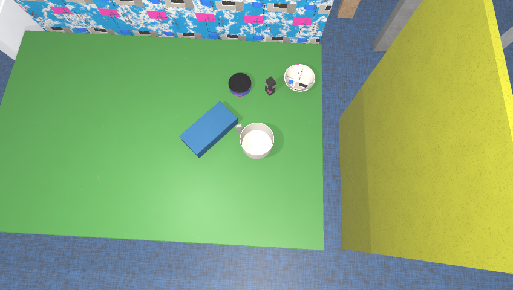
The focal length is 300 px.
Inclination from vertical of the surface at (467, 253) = 0 deg
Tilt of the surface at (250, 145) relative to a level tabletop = 0 deg
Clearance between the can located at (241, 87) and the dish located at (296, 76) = 123 millimetres
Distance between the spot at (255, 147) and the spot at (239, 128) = 91 millimetres
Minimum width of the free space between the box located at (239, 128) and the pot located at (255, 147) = 8 millimetres
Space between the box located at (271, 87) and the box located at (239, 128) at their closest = 171 millimetres
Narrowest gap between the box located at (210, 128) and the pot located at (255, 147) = 48 millimetres
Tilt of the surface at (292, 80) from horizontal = 1 deg
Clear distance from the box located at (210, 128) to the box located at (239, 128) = 21 millimetres
